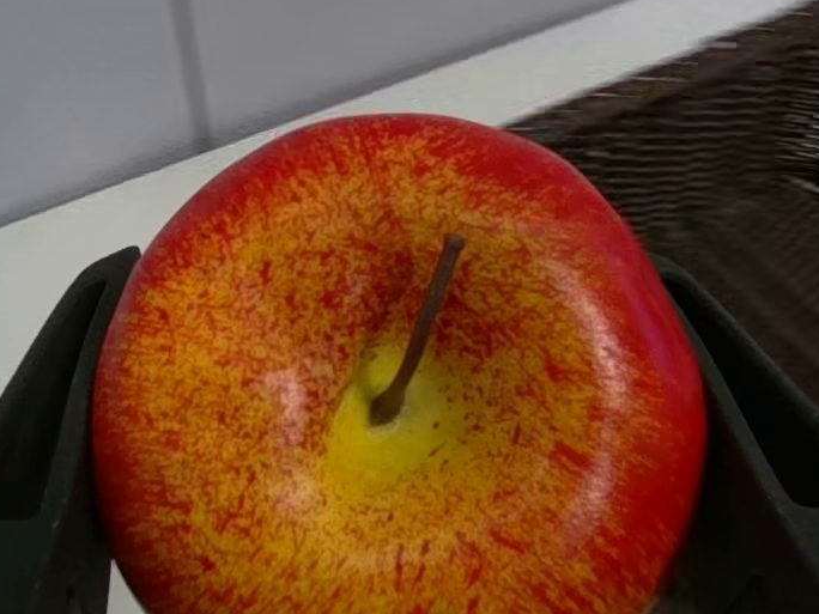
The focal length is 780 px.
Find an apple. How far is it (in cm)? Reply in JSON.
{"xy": [396, 552], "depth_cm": 7.3}
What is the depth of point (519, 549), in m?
0.072
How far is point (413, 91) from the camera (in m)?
0.459
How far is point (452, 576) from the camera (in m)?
0.071
